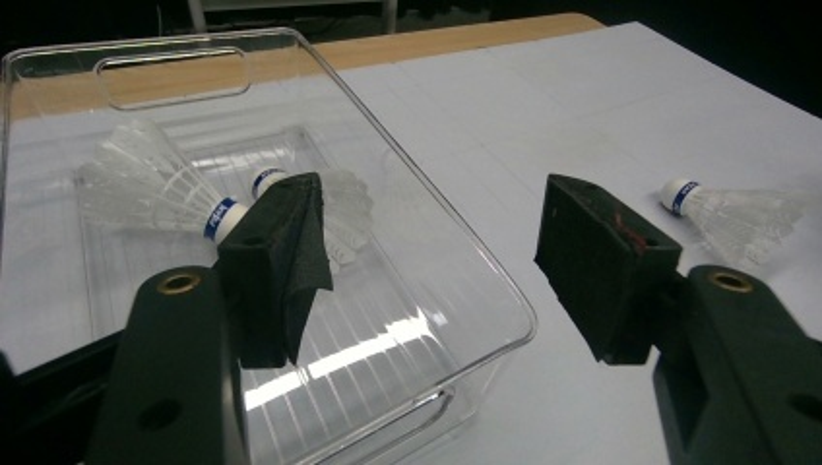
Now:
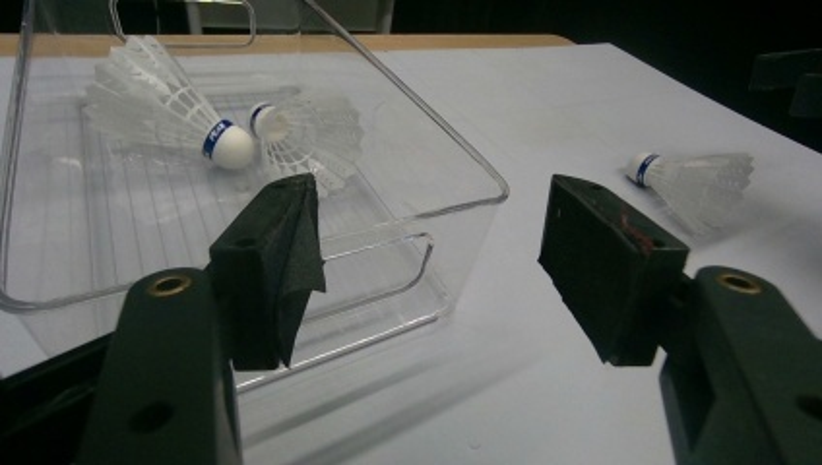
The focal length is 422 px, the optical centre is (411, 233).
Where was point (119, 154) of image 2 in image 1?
[119, 235]
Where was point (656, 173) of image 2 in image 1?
[694, 204]
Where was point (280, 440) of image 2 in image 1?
out of view
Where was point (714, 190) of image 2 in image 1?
[762, 232]
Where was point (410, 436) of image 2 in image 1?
out of view
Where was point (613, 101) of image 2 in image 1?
[642, 101]
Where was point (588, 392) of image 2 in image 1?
out of view
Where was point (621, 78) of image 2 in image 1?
[650, 68]
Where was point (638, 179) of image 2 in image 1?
[674, 208]
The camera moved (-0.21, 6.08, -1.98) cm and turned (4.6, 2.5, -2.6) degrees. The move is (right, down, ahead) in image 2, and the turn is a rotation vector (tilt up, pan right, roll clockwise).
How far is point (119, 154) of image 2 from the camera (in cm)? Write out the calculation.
In image 1: (119, 235)
Lens distortion: small
With the camera's turn undone = (119, 235) rotated by (-4.6, -2.5, 2.6) degrees = (90, 255)
Shift in y = 255 - 154 = 101 px
Pixels from centre = 255 - 233 = 22 px
Depth = (focal length × move down - pixels from centre × move ahead) / shift = (422 × 6.08 - 22 × (-1.98)) / 101 = (2565.76 - (-43.56)) / 101 = 2609.32 / 101 = 25.8 cm
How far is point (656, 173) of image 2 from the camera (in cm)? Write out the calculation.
In image 1: (694, 204)
Lens distortion: small
With the camera's turn undone = (694, 204) rotated by (-4.6, -2.5, 2.6) degrees = (668, 250)
Shift in y = 250 - 173 = 77 px
Pixels from centre = 250 - 233 = 17 px
Depth = (focal length × move down - pixels from centre × move ahead) / shift = (422 × 6.08 - 17 × (-1.98)) / 77 = (2565.76 - (-33.66)) / 77 = 2599.42 / 77 = 33.8 cm
